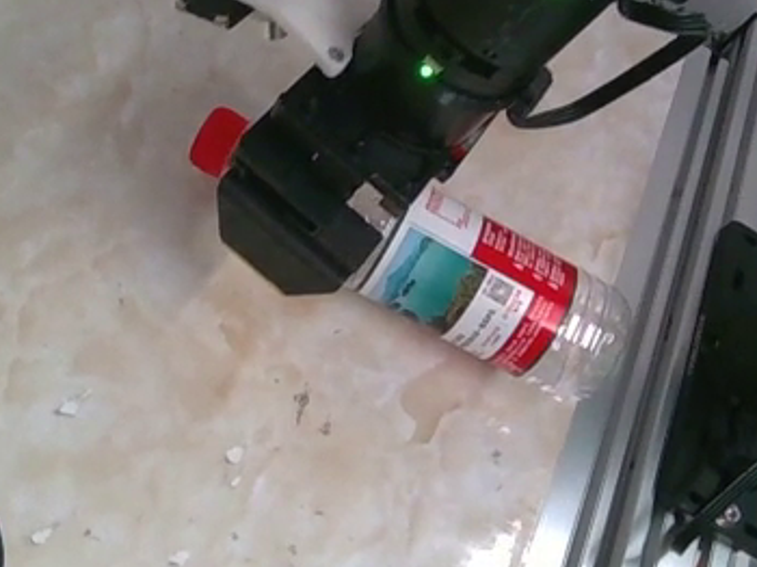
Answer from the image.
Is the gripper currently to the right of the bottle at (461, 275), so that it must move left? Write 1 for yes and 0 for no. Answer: 0
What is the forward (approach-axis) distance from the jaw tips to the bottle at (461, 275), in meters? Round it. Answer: 0.27 meters or so.
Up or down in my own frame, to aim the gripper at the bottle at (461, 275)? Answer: It's down in the gripper's frame.
